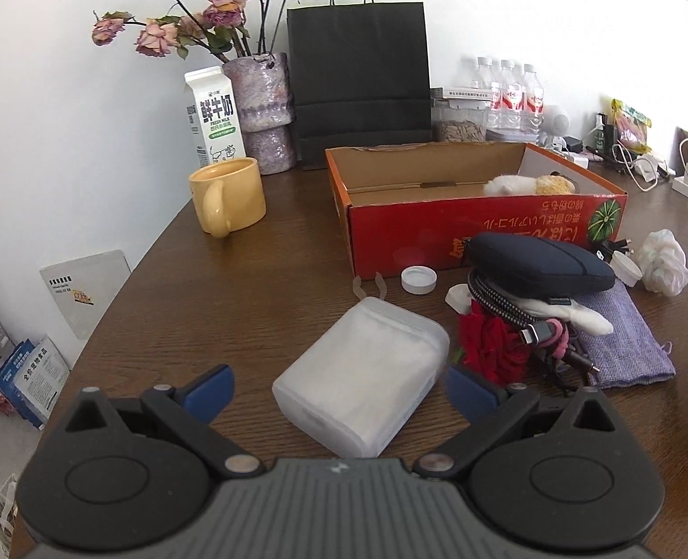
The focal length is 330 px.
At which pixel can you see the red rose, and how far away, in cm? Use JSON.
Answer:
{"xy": [494, 344], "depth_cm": 16.8}

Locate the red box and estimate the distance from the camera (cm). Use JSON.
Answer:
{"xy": [409, 237], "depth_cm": 26.5}

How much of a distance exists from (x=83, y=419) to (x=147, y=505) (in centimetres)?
4.6

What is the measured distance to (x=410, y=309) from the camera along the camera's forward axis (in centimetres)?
25.2

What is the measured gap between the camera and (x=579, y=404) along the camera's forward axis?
7.2cm

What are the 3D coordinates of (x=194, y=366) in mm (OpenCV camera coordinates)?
(-110, 63, 221)

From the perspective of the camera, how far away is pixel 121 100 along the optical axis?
56.0 cm

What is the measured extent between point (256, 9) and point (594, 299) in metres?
0.74

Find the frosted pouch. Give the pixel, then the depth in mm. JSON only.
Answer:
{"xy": [365, 380], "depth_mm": 157}

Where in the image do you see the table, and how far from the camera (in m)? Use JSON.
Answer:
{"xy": [276, 264], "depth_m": 0.326}

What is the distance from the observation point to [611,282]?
20.1 cm

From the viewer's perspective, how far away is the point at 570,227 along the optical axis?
0.28 meters

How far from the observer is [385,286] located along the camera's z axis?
27.5cm

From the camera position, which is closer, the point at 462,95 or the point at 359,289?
the point at 359,289

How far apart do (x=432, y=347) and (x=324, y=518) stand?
138 mm

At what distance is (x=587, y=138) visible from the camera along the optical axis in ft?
2.19

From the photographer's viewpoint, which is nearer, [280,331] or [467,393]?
[467,393]

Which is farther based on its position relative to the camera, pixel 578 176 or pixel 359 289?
pixel 578 176

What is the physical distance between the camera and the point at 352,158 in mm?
439

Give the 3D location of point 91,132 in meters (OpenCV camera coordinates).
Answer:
(-0.626, -0.370, 0.587)

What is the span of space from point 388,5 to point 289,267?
0.52m
